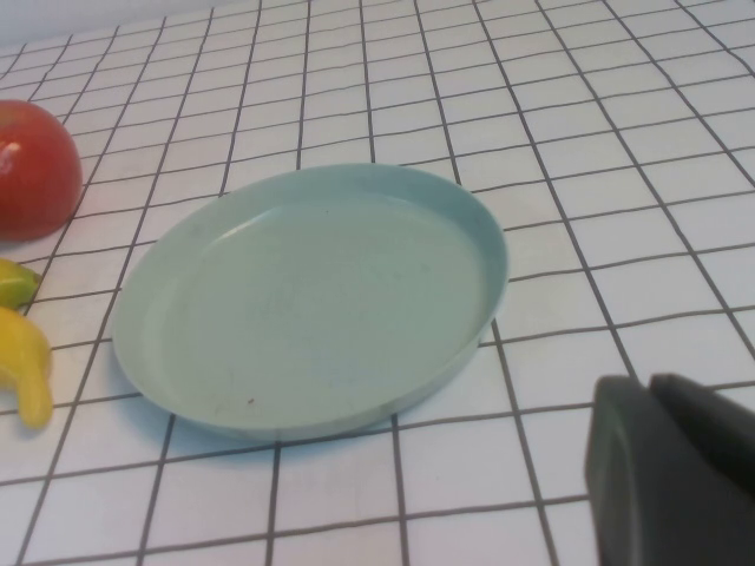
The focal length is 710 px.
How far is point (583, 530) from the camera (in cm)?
25.6
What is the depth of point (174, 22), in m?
0.740
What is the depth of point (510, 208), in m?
0.416
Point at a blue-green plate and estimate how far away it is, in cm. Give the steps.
Position in the image: (310, 296)
Opposite edges: (114, 349), (507, 258)
Size in the image = √((507 − 114)² + (349 − 258)²) = 403 px
Physical size ≈ 19.6 cm
Distance = focal length × physical size / size in the image = 710 × 19.6 / 403 = 34.5 cm
